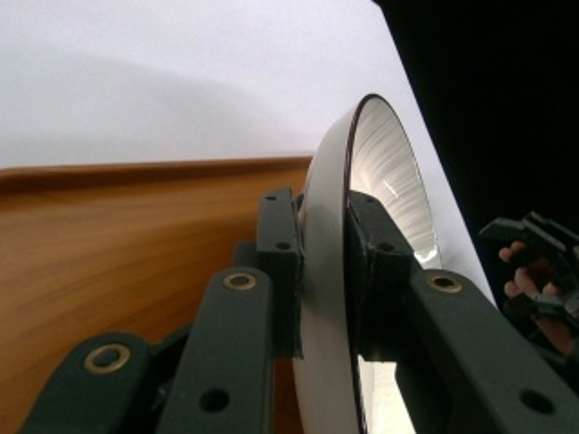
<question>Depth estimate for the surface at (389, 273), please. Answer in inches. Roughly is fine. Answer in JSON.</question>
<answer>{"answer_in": 3}</answer>
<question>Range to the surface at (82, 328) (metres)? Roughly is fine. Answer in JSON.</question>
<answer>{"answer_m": 0.12}</answer>
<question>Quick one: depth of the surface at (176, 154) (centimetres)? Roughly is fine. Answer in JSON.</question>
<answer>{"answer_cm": 18}</answer>
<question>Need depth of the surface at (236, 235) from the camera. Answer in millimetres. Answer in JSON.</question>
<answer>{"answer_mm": 191}</answer>
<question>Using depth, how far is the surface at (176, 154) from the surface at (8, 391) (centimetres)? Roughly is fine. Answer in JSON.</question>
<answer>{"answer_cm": 11}</answer>
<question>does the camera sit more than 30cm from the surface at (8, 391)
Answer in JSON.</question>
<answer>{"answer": false}</answer>
